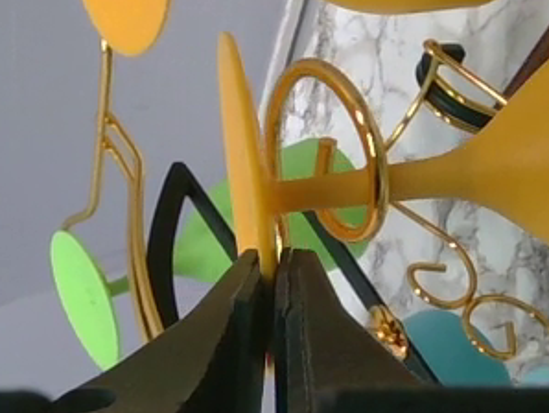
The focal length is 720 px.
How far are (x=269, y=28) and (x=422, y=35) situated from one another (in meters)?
0.192

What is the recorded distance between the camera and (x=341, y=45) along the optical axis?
59.1 centimetres

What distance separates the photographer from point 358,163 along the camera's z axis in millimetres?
607

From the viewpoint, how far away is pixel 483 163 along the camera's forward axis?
0.159 metres

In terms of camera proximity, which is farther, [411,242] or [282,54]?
[282,54]

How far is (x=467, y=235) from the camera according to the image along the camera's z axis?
0.515 meters

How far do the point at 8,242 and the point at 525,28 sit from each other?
0.497m

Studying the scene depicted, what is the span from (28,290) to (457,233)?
448 mm

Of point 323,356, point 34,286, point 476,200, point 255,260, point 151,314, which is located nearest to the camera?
point 323,356

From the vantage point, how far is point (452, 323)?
0.385m

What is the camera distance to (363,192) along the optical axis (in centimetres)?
15.2

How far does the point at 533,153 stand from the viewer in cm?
15.4

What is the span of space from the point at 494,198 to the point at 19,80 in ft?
1.612

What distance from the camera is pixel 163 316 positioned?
0.819ft

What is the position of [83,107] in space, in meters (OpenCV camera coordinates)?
(-0.162, -0.085, 0.623)

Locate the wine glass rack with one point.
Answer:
(105, 100)

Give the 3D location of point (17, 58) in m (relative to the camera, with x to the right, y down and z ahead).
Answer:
(-0.197, -0.114, 0.558)

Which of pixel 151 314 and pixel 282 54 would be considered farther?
pixel 282 54
